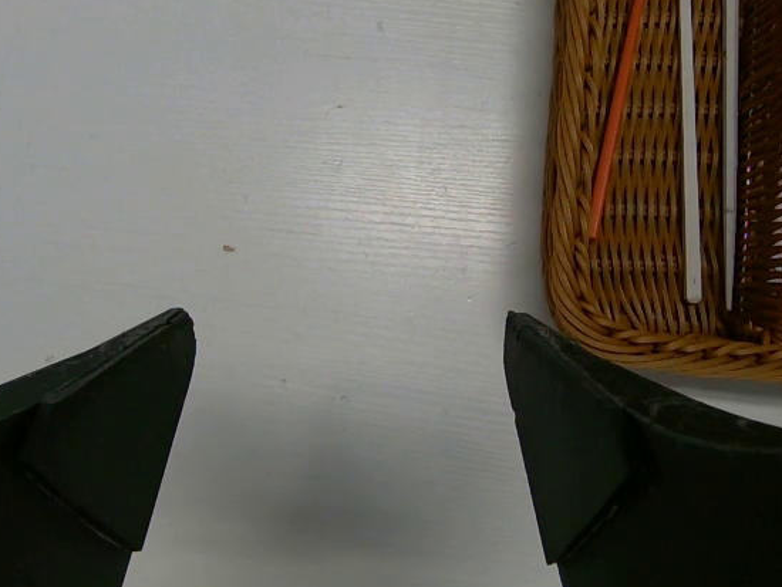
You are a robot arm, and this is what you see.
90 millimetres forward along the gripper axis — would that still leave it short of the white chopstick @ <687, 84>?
yes

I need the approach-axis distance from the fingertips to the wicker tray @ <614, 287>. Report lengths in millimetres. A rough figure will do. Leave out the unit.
91

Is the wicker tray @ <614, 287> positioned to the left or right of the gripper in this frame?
right

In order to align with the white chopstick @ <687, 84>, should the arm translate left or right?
right

